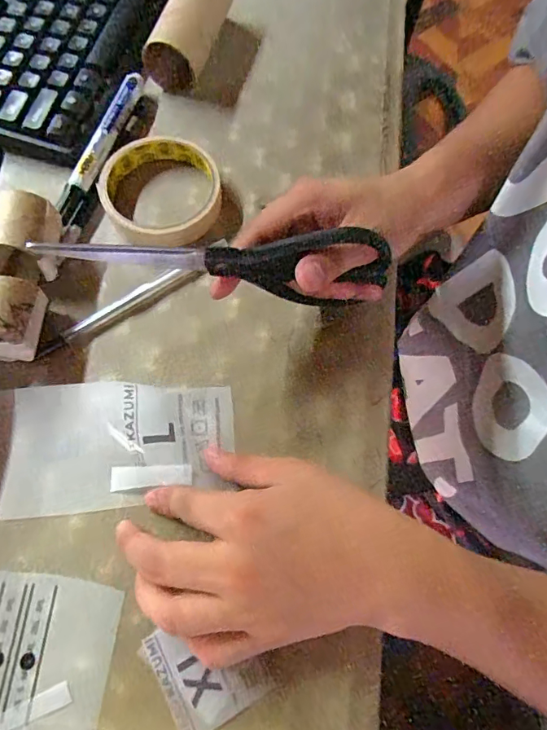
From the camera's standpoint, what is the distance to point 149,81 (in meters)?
0.386

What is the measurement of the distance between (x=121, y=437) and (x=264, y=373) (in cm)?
9.8

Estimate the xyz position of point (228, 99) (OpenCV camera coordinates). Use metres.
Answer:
(-0.038, -0.224, 0.398)

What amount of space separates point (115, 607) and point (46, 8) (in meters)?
0.444

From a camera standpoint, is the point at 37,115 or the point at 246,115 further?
the point at 246,115

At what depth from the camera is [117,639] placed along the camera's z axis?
251 millimetres

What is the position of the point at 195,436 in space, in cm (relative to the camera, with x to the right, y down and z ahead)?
(-4.8, 4.4, 29.2)

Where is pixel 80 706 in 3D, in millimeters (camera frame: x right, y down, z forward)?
(-98, 175, 240)

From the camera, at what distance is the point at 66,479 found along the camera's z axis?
28.1cm

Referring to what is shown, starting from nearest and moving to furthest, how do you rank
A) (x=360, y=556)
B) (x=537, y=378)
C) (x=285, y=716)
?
(x=360, y=556)
(x=285, y=716)
(x=537, y=378)

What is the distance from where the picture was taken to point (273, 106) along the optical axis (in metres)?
0.393

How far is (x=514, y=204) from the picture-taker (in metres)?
0.311

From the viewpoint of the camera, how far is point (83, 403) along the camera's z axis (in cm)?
28.9

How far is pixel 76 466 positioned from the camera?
11.14 inches

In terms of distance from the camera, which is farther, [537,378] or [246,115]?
[246,115]

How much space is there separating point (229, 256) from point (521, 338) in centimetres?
21.4

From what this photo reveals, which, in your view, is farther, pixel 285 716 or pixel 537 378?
pixel 537 378

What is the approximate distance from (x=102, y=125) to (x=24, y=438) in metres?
0.238

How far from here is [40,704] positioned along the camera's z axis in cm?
23.9

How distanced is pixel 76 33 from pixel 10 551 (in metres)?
0.381

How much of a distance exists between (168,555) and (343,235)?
0.611ft

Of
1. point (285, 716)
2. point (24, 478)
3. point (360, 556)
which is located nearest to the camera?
point (360, 556)

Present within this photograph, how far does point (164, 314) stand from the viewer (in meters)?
0.326
